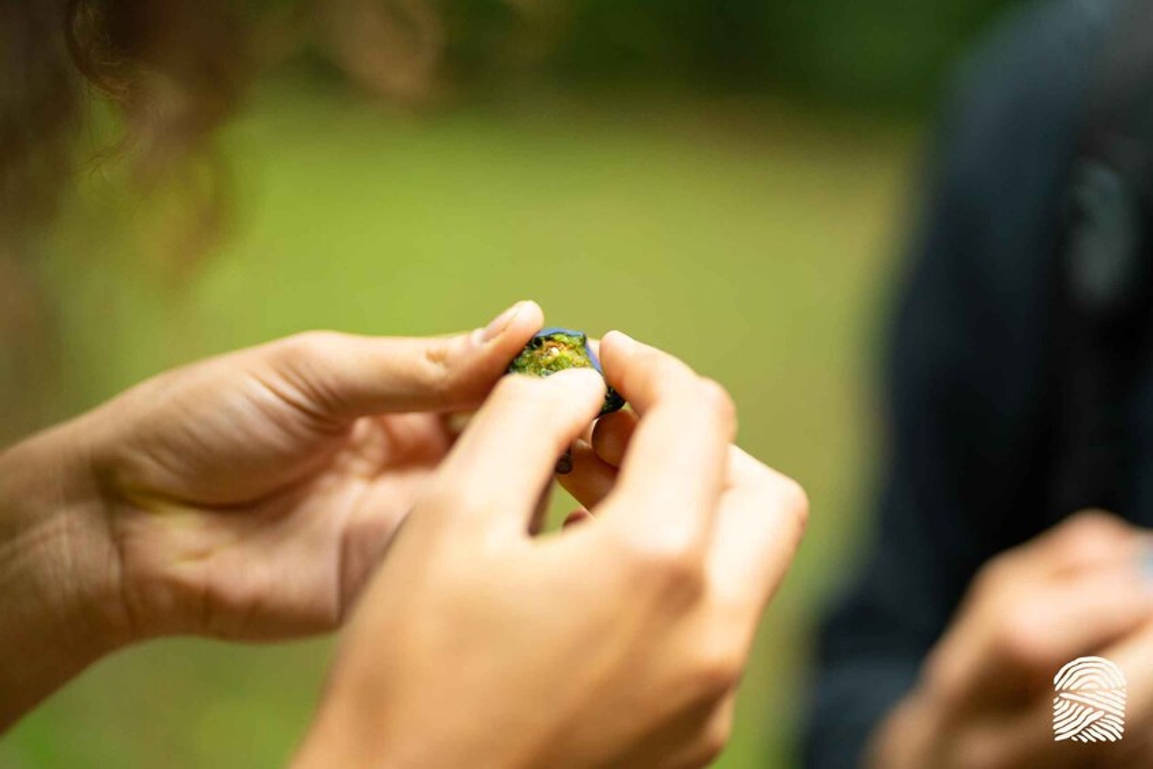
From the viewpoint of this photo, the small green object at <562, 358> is 35.3 centimetres away.
